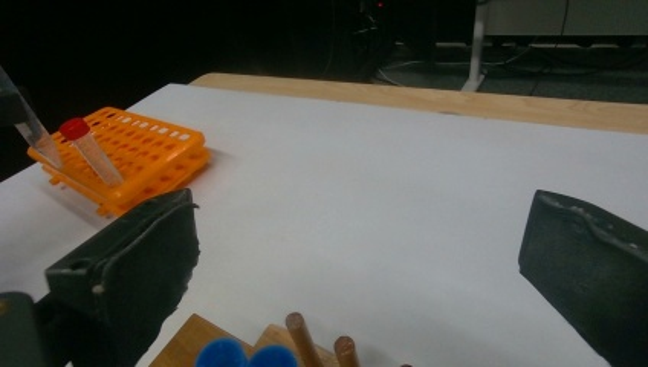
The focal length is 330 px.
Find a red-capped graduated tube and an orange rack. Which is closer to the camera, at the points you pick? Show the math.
Red-capped graduated tube: pixel (75, 129), depth ~ 28.6 cm
Orange rack: pixel (156, 150), depth ~ 37.6 cm
Depths: 28.6 < 37.6
Answer: red-capped graduated tube
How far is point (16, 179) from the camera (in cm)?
48.3
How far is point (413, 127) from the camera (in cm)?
40.0
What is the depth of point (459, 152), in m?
0.35
